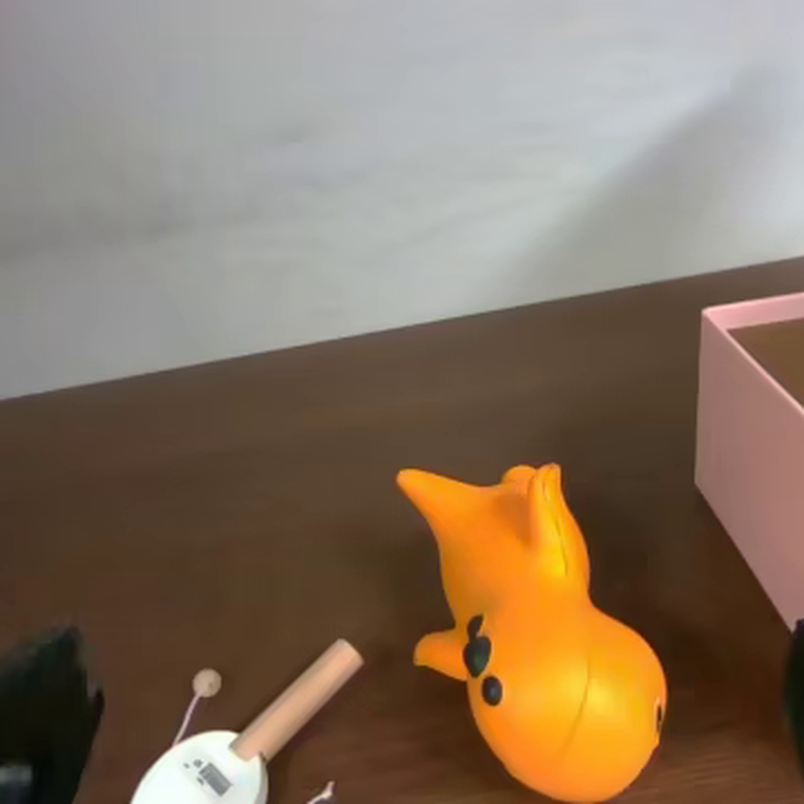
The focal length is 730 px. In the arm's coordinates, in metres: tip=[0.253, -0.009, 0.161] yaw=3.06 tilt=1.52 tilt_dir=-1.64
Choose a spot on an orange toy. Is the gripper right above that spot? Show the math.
Orange toy: pixel (557, 666)
Going straight down, the gripper lands: below the picture
Gap right in the picture ≈ 0.020 m
Gap up in the picture ≈ 0.089 m
Picture right, in the arm's axes = (cos(yaw), sin(yaw)) = (cos(3.06), sin(3.06)) = (-0.997, 0.082)
Picture up, in the arm's axes = (-sin(yaw), cos(yaw)) = (-0.082, -0.997)
Move = gap right × picture right + gap up × picture up = 0.020 × (-0.997, 0.082) + 0.089 × (-0.082, -0.997) = (-0.027, -0.087) m
Target = tip + move = (0.253, -0.009) + (-0.027, -0.087) = (0.226, -0.096) m
Distance to move = √((-0.027)² + (-0.087)²) = 0.091 m
Lined up (within 0.02 m)? 0.091 ≥ 0.02, so no
